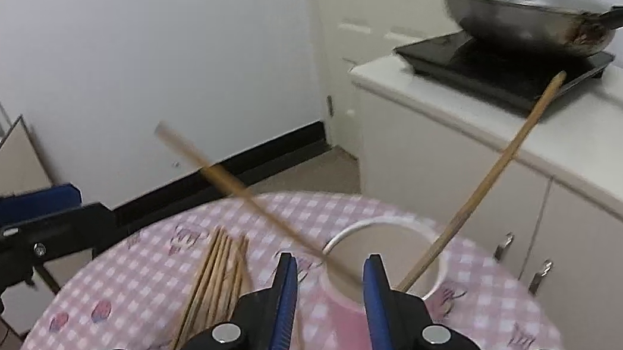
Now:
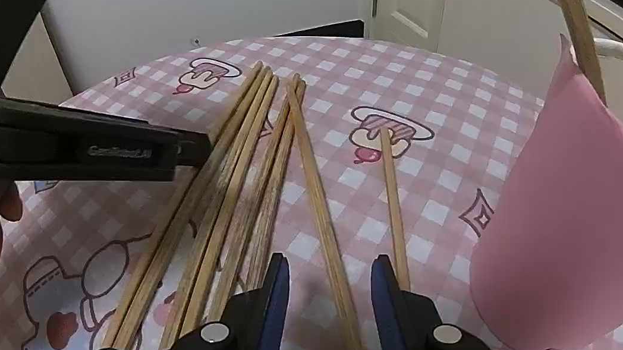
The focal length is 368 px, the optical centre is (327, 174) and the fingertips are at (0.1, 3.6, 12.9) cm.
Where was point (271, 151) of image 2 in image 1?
[230, 290]
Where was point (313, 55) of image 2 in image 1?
[254, 214]
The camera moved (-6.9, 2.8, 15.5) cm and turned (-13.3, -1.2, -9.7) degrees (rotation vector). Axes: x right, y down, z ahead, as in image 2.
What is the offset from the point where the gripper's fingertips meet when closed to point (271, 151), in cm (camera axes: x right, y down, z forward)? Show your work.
Match in image 1: (230, 290)
Lens distortion: too large to triangulate
Estimated depth ~ 20.8 cm
Right of the camera = (x - centre x) * depth / focal length = (271 - 327) * 20.8 / 368 = -3.2 cm
Down from the camera = (y - centre y) * depth / focal length = (151 - 174) * 20.8 / 368 = -1.3 cm
From the fingertips = (right, down, depth) - fingertips = (-3.2, -1.3, 20.8) - (0.1, 3.6, 12.9) = (-3.3, -4.9, 7.9) cm
Would the fingertips close on that exact spot? no
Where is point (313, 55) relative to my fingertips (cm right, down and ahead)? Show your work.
Match in image 1: (254, 214)
Lens distortion: too large to triangulate
Estimated depth ~ 29.0 cm
Right of the camera ~ -1.2 cm
Down from the camera ~ -9.7 cm
From the fingertips = (right, down, depth) - fingertips = (-1.2, -9.7, 29.0) - (0.1, 3.6, 12.9) = (-1.3, -13.3, 16.1) cm
Would the fingertips close on that exact spot? no
